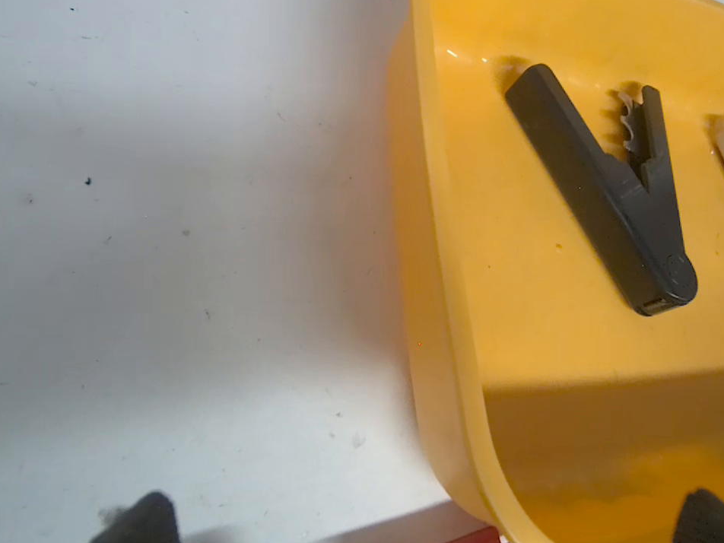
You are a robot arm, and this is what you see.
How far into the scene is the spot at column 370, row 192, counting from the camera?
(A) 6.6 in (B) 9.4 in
B
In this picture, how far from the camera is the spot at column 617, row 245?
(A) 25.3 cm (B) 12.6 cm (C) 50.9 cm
A
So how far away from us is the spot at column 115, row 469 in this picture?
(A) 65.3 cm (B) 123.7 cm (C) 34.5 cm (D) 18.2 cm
D
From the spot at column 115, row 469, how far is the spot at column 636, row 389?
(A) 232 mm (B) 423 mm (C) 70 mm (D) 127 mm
A
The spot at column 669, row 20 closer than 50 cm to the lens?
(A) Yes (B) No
A
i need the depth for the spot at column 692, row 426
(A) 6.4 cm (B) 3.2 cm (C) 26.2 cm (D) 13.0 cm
C
